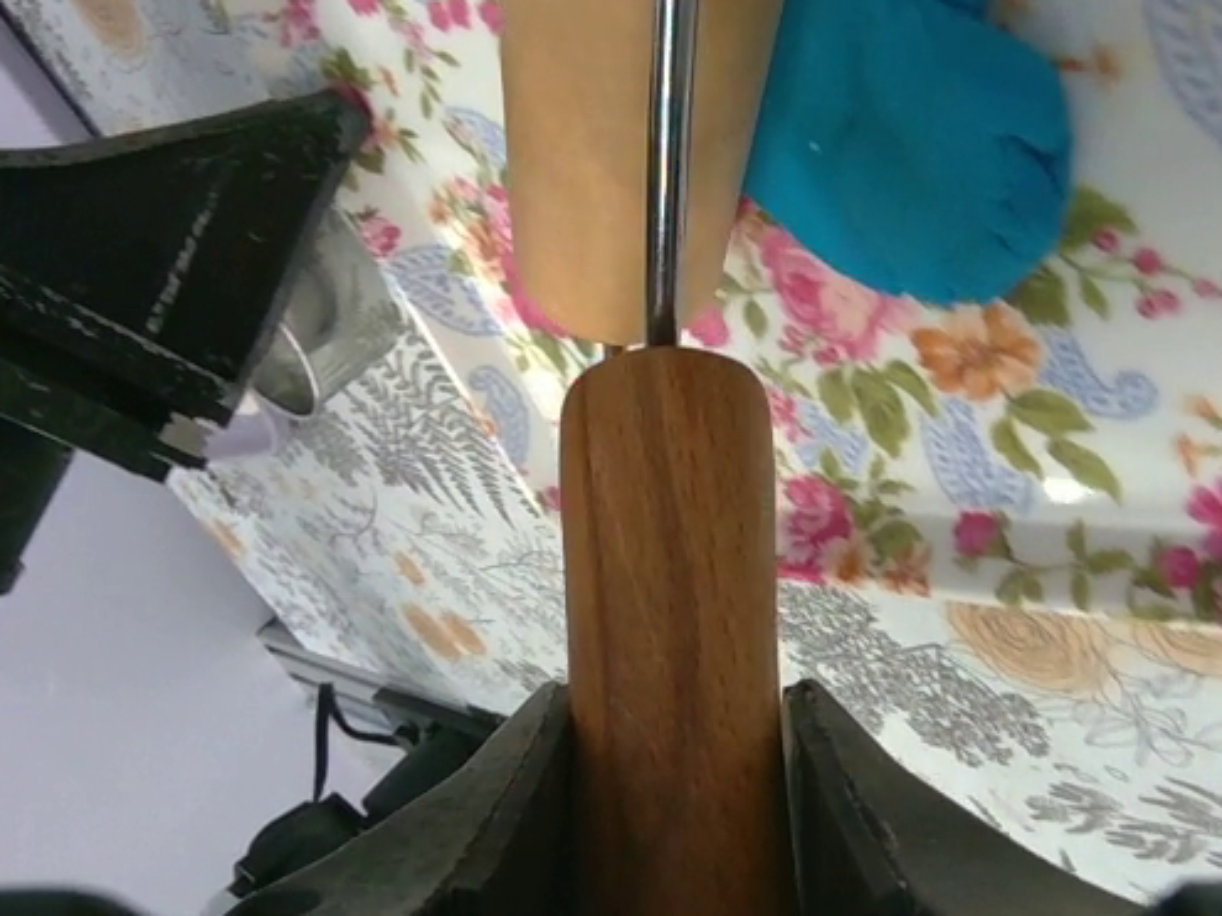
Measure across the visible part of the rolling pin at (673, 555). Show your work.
Real size ≈ 2.5 cm
Endpoints: (566, 555), (773, 555)
Apparent size = 773 - 566 = 207 px
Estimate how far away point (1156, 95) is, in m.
0.146
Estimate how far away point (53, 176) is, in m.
0.225
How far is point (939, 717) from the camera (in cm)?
29.1
